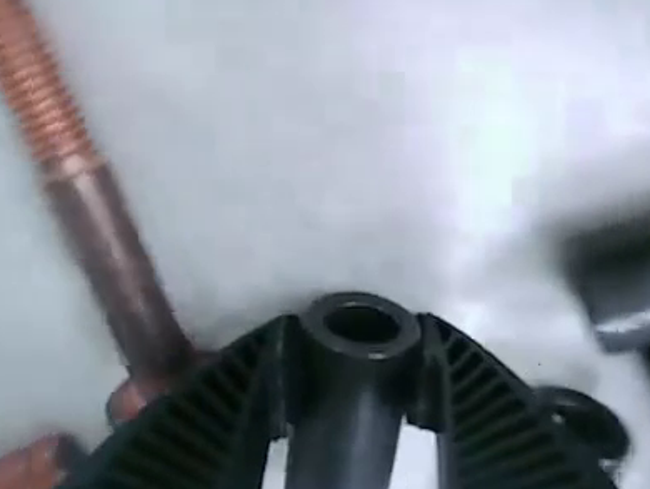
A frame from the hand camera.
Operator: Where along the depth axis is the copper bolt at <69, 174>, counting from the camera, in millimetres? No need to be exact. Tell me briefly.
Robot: The copper bolt at <69, 174> sits 122mm from the camera.
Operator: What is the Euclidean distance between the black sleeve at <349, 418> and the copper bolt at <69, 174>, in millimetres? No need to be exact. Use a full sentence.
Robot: The segment joining the black sleeve at <349, 418> and the copper bolt at <69, 174> has a length of 60mm.
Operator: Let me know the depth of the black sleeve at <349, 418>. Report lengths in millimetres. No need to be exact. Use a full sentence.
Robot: The distance from the camera to the black sleeve at <349, 418> is 124mm.
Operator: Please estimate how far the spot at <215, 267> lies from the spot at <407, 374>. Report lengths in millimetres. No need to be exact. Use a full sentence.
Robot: The straight-line distance between the spot at <215, 267> and the spot at <407, 374> is 39mm.
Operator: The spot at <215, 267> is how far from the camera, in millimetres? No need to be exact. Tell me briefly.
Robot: From the lens, the spot at <215, 267> is about 134mm away.
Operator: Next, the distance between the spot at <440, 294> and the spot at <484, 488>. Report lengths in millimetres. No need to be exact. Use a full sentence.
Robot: Measured in 3D, the distance from the spot at <440, 294> to the spot at <484, 488> is 45mm.
